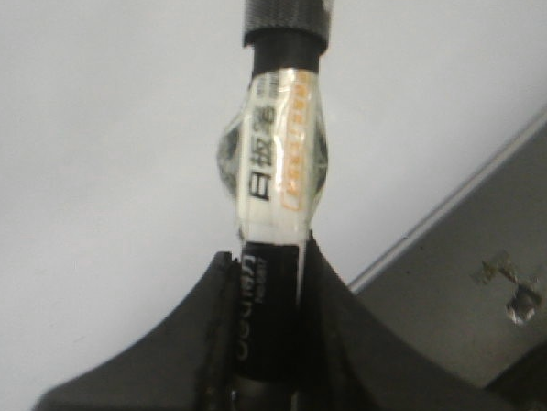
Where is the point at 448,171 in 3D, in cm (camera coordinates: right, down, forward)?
(16.5, -3.3, 42.5)

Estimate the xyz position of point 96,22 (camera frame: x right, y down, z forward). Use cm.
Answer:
(-9.9, -10.2, 24.8)

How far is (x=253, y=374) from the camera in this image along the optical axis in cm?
10.5

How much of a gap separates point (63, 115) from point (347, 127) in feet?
0.665

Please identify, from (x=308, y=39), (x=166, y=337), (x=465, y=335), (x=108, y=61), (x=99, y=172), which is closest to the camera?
(x=166, y=337)

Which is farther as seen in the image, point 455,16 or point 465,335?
point 465,335

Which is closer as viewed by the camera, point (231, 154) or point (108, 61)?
point (231, 154)

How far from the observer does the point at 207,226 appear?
344 millimetres

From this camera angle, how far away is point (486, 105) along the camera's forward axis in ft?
1.329

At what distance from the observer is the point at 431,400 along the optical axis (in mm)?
63

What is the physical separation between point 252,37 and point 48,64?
0.626 feet

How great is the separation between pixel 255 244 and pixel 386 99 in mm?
283

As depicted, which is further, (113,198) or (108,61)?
(113,198)

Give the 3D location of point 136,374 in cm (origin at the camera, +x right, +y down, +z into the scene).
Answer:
(-1.9, 2.4, 6.5)

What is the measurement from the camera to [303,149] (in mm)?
104

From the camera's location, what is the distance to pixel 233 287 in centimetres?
10.3

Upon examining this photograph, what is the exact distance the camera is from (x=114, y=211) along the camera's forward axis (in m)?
0.306

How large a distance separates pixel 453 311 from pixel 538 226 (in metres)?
0.281

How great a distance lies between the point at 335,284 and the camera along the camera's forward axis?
0.331ft

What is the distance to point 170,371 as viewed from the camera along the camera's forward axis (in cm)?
6.6

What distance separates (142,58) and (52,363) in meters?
0.238

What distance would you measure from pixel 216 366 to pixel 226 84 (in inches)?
9.76

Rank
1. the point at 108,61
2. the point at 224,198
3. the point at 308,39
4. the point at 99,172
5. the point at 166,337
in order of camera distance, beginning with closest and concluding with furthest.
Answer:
the point at 166,337 < the point at 308,39 < the point at 108,61 < the point at 99,172 < the point at 224,198
